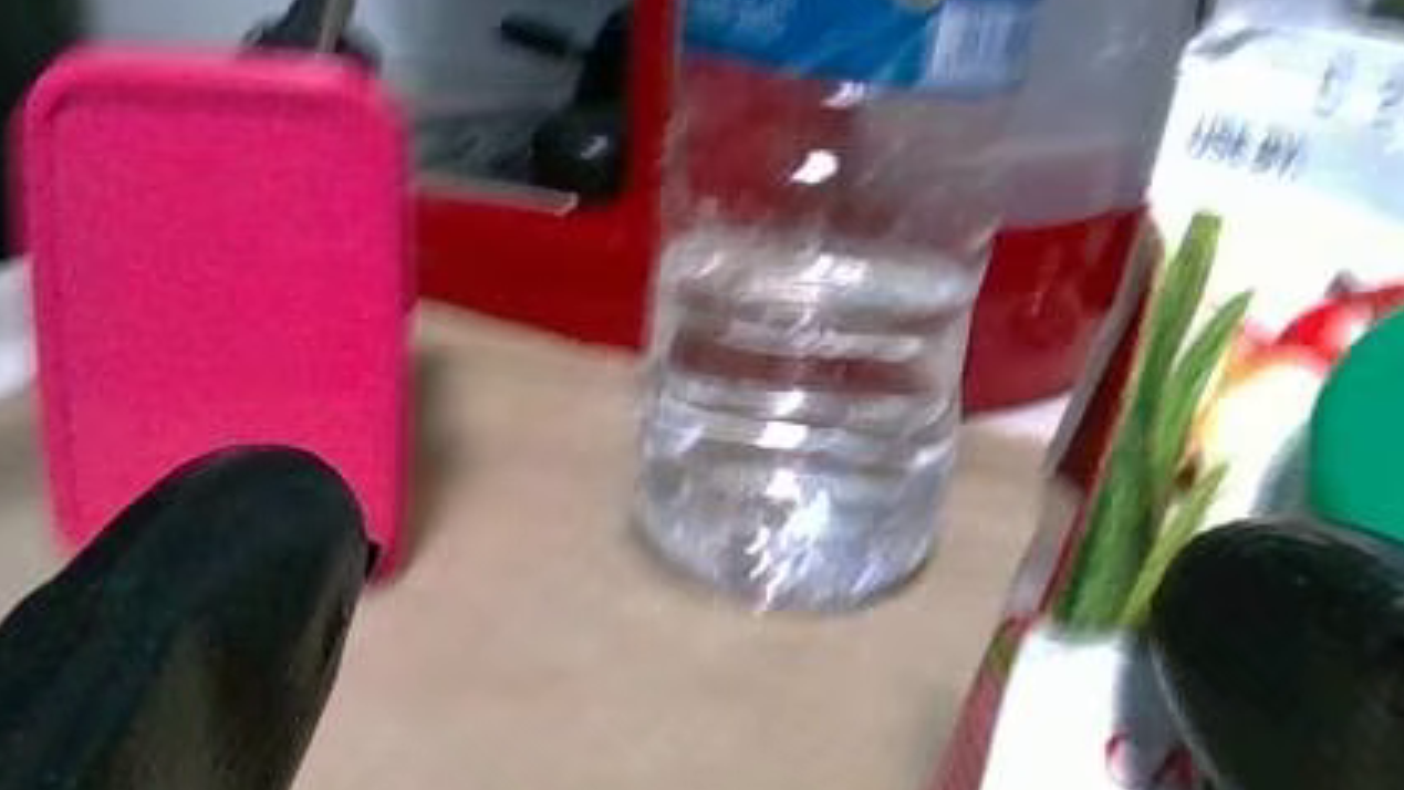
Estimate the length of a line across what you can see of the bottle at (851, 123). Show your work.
Real size ~ 5.4 cm
Edges: (677, 106), (991, 137)
Apparent size = sqrt((991 - 677)**2 + (137 - 106)**2) = 316 px
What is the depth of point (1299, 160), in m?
0.114
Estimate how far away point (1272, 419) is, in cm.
11.2
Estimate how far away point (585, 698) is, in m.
0.218
